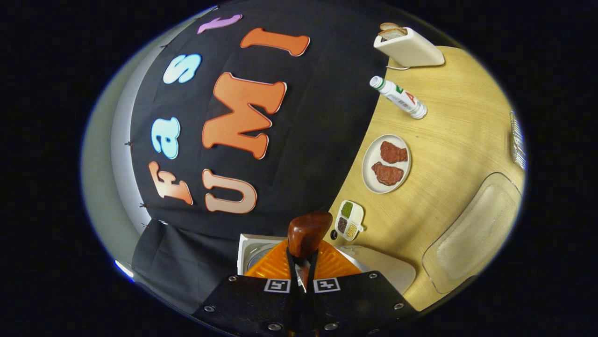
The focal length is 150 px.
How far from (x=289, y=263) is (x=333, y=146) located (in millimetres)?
586

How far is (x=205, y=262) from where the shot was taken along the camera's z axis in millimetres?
699

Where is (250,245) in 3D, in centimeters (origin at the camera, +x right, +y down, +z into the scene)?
(-12.1, 20.0, 30.4)

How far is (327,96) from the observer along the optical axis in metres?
0.50

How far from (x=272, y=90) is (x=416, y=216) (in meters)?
0.65

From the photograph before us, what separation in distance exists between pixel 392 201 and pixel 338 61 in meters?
0.61

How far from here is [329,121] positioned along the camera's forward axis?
0.56 m

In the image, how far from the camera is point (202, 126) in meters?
0.51

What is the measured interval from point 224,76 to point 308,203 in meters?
0.80

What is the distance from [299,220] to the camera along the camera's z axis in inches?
3.75

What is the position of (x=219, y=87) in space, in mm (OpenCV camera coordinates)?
(-324, -379, 434)

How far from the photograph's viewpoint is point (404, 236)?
291mm

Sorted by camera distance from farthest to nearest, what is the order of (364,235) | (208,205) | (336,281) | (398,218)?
(208,205)
(364,235)
(398,218)
(336,281)

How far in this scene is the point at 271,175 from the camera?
0.67 m

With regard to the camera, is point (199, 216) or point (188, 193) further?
point (199, 216)

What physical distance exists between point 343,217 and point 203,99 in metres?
0.82

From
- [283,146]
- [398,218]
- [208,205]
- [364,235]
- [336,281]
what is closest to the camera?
[336,281]

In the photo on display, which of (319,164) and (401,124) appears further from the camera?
(319,164)

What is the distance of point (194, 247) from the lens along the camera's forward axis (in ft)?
2.56

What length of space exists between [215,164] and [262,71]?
50.0cm

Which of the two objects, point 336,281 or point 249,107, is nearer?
point 336,281

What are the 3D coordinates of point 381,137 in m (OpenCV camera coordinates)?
(0.269, -0.130, 0.432)

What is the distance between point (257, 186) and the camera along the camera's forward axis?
69.4 centimetres
